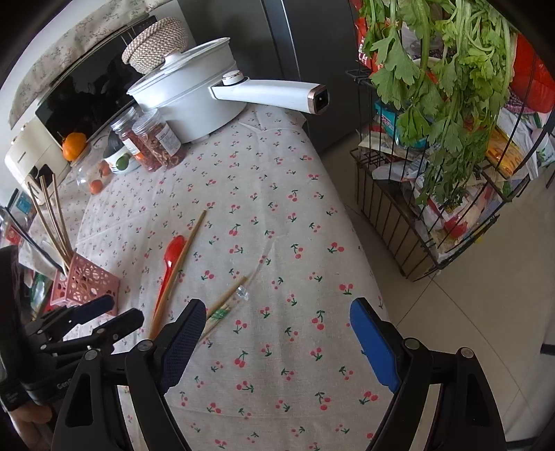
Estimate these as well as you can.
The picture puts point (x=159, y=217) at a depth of 31 centimeters.
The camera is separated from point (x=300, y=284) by 21 centimeters.
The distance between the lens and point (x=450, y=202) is 21 centimeters.
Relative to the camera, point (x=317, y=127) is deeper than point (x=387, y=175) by 25 centimeters.
